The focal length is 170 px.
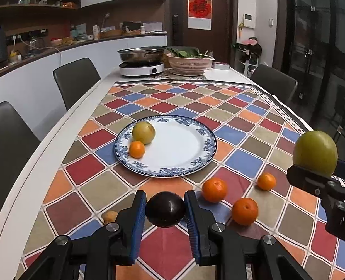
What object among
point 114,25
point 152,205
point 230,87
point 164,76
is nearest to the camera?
point 152,205

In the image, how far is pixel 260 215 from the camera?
8.84 inches

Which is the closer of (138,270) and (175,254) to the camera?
(138,270)

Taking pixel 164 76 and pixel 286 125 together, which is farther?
pixel 164 76

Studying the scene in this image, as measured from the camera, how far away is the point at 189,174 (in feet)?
0.98

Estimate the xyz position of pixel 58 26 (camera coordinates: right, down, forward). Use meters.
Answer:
(-1.334, -1.422, 1.381)

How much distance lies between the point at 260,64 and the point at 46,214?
1186 mm

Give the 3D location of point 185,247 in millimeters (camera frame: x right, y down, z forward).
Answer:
(19, 138, 191)

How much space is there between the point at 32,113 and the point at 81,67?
42.7 cm

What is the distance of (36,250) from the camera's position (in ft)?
0.49

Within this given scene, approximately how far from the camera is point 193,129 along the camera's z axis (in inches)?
15.99

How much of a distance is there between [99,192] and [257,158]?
1.050ft

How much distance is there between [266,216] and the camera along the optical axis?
222 millimetres

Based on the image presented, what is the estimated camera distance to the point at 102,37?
1.72 meters

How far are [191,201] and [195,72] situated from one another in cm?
84.6

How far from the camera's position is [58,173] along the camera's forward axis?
286 mm

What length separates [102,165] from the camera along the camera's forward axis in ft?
1.03

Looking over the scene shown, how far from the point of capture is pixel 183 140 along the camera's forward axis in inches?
14.85

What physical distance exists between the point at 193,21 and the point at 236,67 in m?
0.89

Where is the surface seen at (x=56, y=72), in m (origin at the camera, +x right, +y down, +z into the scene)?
(-0.596, -0.370, 0.693)

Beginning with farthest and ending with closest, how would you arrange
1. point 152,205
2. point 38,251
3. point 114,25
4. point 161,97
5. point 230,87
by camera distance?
point 114,25
point 230,87
point 161,97
point 38,251
point 152,205

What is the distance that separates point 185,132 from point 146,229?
248 mm
